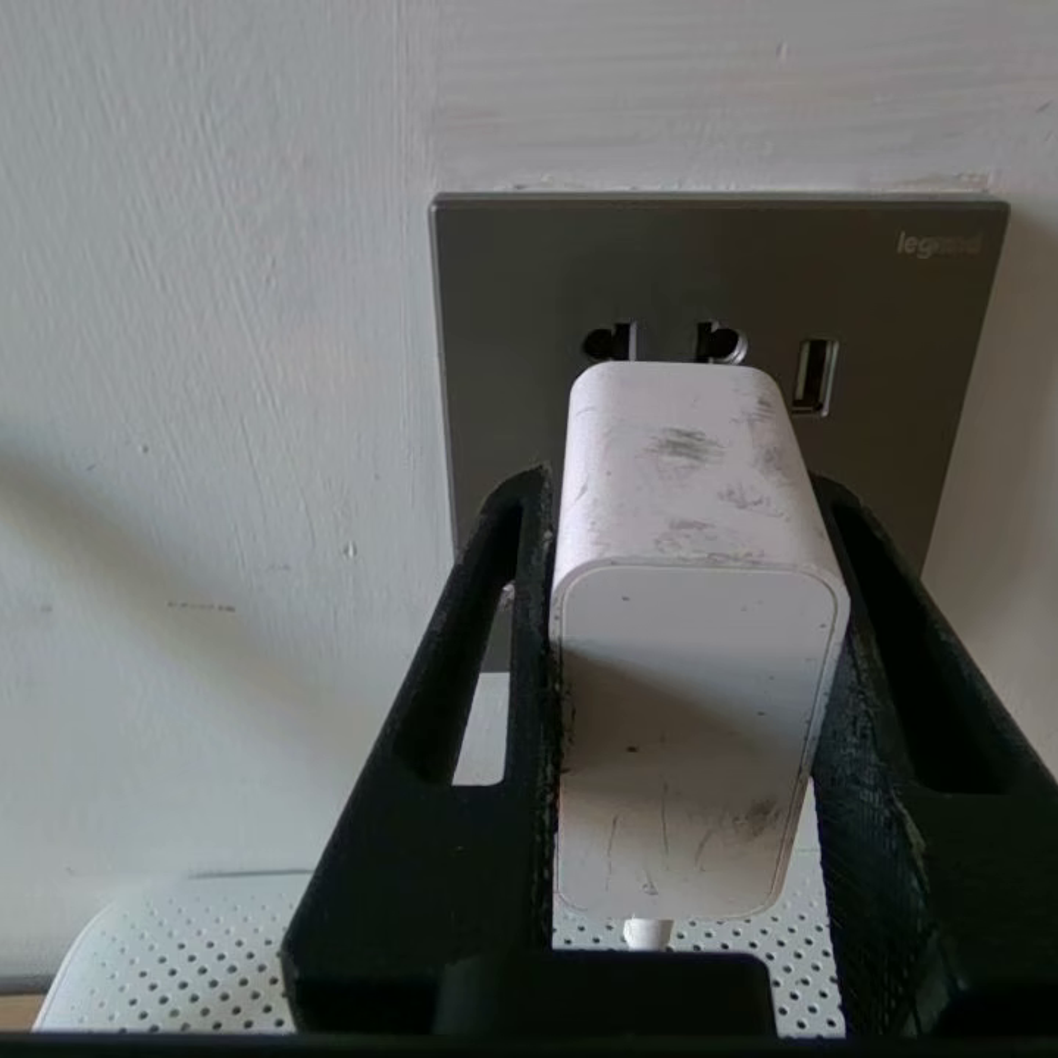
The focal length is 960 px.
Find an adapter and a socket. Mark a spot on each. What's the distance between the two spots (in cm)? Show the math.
Adapter: at (692, 587), depth ≈ 9.3 cm
Socket: at (897, 294), depth ≈ 15.3 cm
Gap in the image plane ≈ 5.9 cm
Depth gap = 15.3 − 9.3 = 6.0 cm
Distance = √(gap in the image plane² + depth gap²) = √(5.9² + 6.0²) = 8.4 cm
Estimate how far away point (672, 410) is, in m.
0.12
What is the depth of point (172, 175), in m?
0.15
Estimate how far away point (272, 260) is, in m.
0.15
